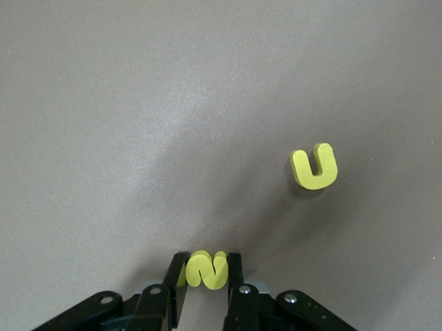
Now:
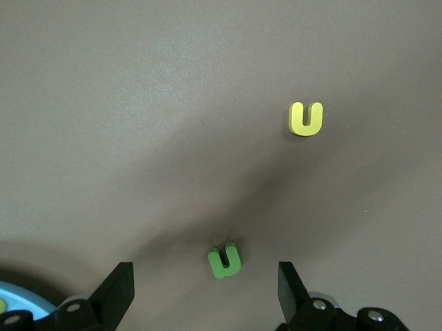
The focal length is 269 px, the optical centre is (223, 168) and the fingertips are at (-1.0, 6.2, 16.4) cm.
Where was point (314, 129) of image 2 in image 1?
[329, 177]
